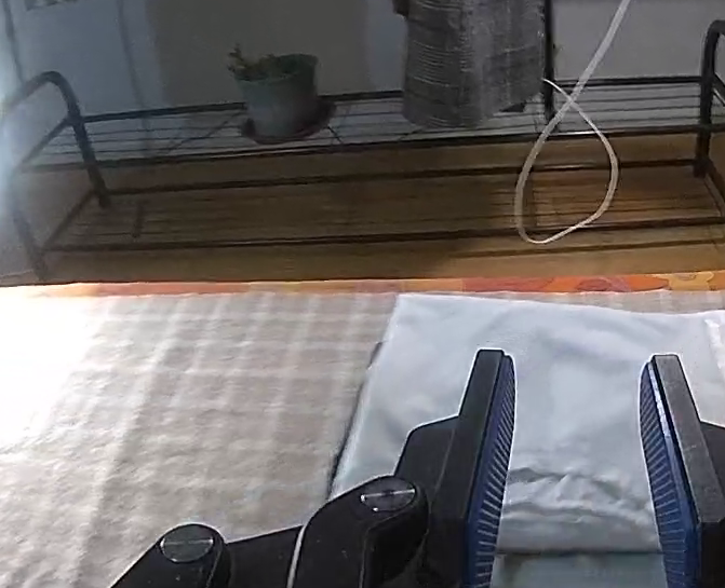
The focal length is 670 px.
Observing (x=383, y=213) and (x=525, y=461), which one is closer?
(x=525, y=461)

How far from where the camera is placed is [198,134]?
4.190ft

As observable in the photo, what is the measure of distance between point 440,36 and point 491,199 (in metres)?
0.558

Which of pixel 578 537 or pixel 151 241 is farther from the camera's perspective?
pixel 151 241

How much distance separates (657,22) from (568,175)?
425 millimetres

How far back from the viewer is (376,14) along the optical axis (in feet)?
4.694

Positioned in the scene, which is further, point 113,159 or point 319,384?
point 113,159

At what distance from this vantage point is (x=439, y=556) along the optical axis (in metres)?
0.074

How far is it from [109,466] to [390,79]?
1.229m

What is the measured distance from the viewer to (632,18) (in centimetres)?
132.6

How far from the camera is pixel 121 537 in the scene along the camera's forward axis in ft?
1.515

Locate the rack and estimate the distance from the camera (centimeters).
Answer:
(389,137), 114.6 centimeters

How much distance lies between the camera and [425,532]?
0.077m

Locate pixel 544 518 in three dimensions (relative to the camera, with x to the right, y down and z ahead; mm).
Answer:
(101, 138, 377)

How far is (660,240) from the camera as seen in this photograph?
114.4 cm

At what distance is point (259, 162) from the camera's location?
1.588 metres

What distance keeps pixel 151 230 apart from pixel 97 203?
0.844ft

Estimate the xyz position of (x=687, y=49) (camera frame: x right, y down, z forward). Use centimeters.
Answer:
(73.5, -56.6, 132.6)
